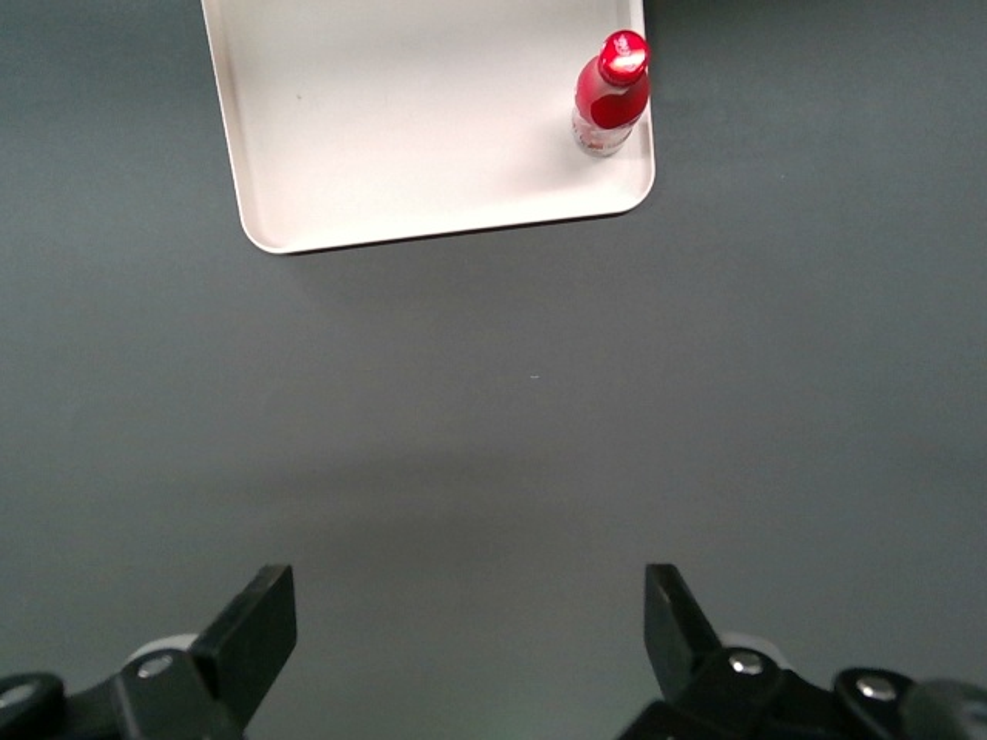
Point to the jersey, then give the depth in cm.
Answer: I can't find the jersey in this picture.
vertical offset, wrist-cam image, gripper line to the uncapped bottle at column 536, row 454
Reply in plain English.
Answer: I don't see an uncapped bottle.
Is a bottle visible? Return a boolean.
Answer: True
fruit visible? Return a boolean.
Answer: False
